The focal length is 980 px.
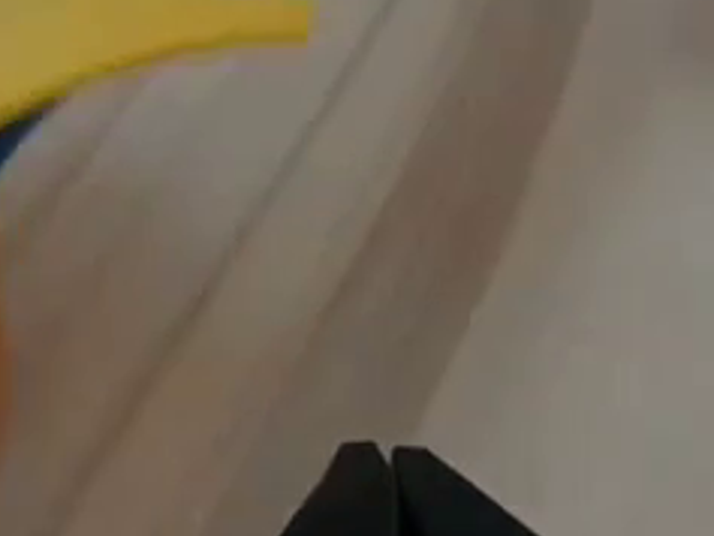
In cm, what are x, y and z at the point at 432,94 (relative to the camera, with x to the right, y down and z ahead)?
(1.8, -4.1, 23.7)

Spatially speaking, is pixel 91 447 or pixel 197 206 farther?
pixel 197 206

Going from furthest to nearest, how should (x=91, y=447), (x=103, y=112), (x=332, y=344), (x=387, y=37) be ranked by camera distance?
1. (x=387, y=37)
2. (x=103, y=112)
3. (x=332, y=344)
4. (x=91, y=447)

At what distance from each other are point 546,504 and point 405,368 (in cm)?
3.7

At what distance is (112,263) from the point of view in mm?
197

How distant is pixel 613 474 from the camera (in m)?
0.188

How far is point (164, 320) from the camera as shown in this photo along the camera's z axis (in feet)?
0.627

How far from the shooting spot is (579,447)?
0.190 meters

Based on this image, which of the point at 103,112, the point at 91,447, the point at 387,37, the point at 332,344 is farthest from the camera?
the point at 387,37

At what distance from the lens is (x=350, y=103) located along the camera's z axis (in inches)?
9.11

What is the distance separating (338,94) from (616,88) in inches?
2.77

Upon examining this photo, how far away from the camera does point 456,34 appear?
0.821ft

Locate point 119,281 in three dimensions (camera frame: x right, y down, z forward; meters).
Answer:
(-0.048, 0.003, 0.194)

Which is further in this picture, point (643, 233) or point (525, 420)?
point (643, 233)

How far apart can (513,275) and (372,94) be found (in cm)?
5.7

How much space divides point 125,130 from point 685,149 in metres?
0.132

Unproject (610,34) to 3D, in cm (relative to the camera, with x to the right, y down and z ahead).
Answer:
(6.5, -6.0, 25.9)

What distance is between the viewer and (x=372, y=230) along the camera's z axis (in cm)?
21.2

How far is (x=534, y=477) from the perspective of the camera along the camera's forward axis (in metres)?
0.185

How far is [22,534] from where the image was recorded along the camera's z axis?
0.163 metres

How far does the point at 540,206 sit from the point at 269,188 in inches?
2.40

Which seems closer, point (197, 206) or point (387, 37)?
point (197, 206)

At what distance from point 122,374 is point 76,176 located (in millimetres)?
49
